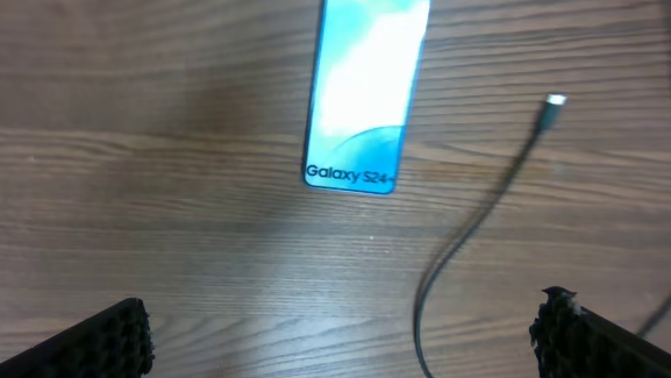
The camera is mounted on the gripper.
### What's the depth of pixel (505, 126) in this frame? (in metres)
0.311 m, roughly.

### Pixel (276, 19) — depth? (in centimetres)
Close to 27.3 cm.

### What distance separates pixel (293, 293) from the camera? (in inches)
Maybe 13.2 in.

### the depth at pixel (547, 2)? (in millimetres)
Maybe 288 mm.

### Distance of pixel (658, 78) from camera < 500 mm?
yes

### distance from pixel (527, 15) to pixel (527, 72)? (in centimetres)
4.3 cm

